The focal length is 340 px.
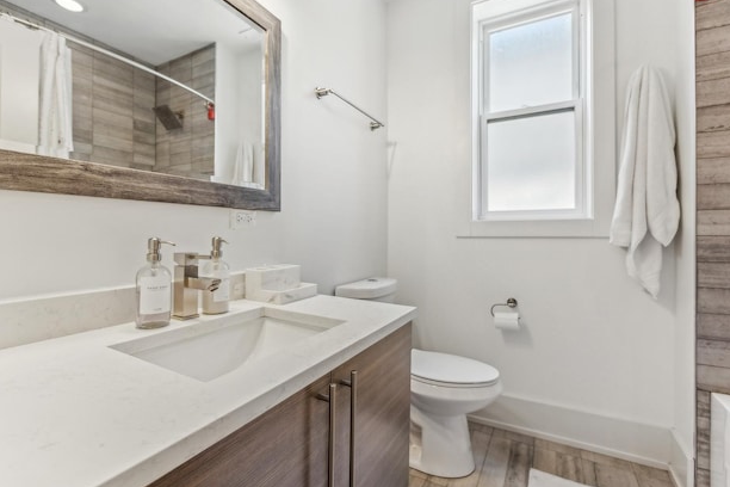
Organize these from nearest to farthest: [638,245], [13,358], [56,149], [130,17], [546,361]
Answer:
[13,358]
[56,149]
[130,17]
[638,245]
[546,361]

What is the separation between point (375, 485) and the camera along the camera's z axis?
37.9 inches

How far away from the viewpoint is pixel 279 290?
1211 mm

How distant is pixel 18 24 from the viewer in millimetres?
734

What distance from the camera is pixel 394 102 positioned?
226cm

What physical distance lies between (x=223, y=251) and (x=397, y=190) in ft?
4.34

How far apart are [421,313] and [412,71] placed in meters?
1.53

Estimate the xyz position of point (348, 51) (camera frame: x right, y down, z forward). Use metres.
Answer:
(-0.09, -1.03, 1.87)

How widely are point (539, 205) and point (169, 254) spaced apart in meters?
1.85

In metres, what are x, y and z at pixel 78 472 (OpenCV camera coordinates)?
(-0.29, 0.23, 0.35)

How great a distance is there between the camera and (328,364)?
71 centimetres

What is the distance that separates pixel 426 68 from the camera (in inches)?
84.6

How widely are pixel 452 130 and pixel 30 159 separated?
1.87m

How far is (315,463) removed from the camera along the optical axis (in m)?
0.70

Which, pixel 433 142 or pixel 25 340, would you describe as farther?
pixel 433 142

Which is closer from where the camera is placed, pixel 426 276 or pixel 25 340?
pixel 25 340

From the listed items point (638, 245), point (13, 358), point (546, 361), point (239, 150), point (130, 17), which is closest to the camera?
point (13, 358)

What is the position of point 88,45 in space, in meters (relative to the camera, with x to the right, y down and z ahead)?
(-0.68, -0.48, 0.84)

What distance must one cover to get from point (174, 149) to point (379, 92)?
151cm

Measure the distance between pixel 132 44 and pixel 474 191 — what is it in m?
1.67

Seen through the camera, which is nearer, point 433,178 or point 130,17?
point 130,17

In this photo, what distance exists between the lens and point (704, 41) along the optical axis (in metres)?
1.30

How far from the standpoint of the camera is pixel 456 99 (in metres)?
2.03
